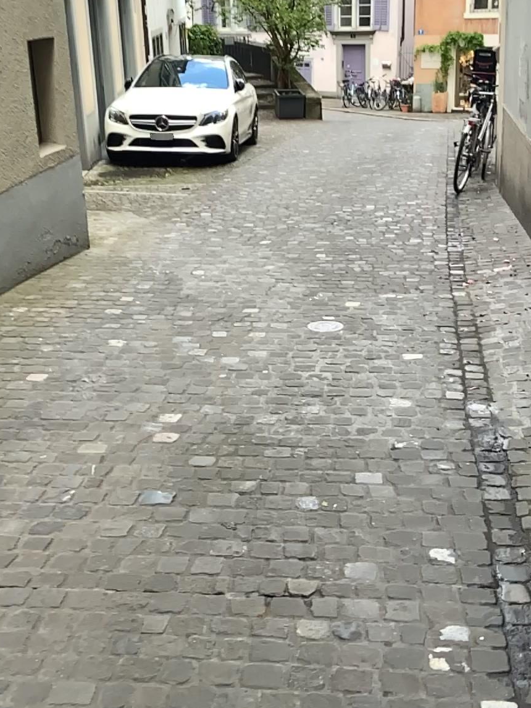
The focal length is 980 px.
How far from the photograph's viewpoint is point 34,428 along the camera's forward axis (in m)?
3.88

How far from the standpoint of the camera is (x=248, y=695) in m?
2.32

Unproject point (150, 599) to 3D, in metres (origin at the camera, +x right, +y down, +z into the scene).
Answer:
(-0.31, 0.67, 2.72)

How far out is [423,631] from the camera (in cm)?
255

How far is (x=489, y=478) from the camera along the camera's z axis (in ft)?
11.1

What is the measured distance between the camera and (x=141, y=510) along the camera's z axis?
321 centimetres

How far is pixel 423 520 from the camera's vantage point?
312cm

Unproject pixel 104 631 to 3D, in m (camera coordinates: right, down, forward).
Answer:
(-0.41, 0.71, 2.57)

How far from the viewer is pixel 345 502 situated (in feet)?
10.7

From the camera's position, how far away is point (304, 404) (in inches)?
160

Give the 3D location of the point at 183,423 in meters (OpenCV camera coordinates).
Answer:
(-0.32, 0.27, 3.90)

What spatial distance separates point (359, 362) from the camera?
455cm
